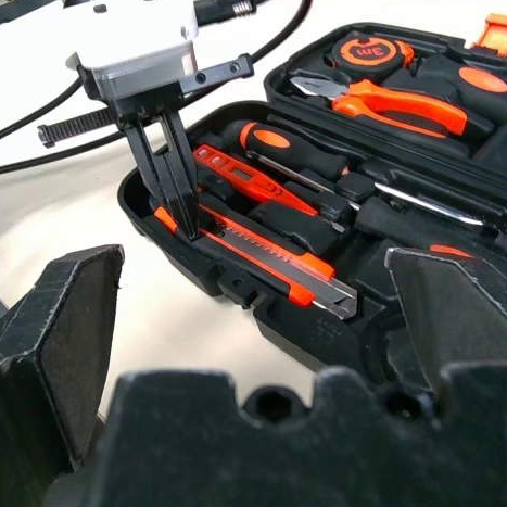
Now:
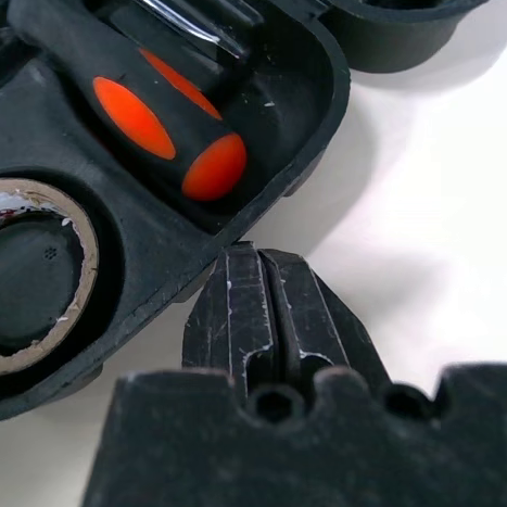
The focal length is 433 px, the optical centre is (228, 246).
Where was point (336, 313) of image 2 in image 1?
on the gripper
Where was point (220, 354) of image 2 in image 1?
on the gripper
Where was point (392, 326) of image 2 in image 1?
out of view
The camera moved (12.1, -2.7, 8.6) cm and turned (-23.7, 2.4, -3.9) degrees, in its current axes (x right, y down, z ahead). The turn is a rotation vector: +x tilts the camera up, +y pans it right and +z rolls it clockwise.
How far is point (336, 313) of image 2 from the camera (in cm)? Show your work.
Match in image 1: it moves with the camera, so can't triangulate
Depth ≈ 7.4 cm
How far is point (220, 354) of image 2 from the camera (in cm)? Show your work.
Match in image 1: it moves with the camera, so can't triangulate
Depth ≈ 6.5 cm
